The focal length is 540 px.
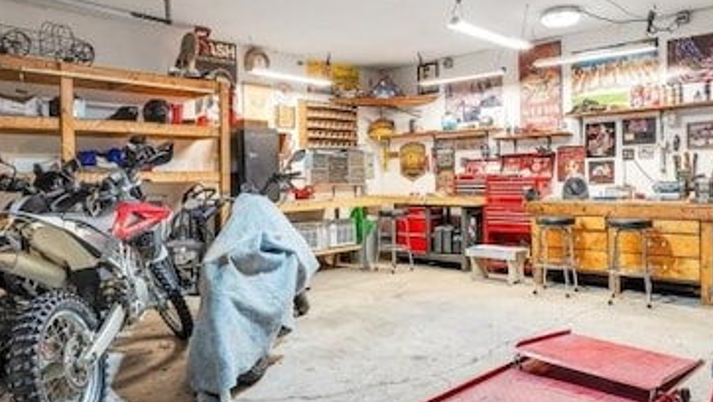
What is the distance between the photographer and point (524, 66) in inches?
274

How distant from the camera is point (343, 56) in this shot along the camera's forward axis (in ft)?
25.2

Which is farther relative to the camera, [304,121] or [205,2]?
[304,121]

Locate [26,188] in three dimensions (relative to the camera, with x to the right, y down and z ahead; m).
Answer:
(-1.83, -0.07, 3.03)

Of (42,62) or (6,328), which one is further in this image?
(42,62)

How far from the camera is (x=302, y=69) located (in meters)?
7.55

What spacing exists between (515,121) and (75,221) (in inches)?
226

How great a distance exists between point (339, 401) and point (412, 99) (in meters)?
5.68

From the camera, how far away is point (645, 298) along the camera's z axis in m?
5.12

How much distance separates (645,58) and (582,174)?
4.83 feet

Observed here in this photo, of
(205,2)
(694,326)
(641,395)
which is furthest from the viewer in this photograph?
(205,2)

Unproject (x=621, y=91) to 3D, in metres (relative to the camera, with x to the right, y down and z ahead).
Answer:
(3.05, -1.26, 6.17)

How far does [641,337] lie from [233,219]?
2986mm

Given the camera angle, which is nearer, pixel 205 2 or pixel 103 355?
pixel 103 355

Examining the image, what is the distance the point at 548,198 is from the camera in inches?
255

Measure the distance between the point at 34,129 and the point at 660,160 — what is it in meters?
6.24

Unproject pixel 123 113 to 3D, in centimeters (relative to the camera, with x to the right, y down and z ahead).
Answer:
(-222, -84, 517)

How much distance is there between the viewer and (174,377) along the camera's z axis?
3232mm

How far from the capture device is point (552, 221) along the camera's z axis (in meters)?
5.49

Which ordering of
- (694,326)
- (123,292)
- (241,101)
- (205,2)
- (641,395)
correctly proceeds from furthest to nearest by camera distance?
1. (241,101)
2. (205,2)
3. (694,326)
4. (123,292)
5. (641,395)

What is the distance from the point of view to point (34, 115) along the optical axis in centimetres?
460

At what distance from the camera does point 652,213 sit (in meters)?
5.12

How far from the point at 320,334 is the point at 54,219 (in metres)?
2.14
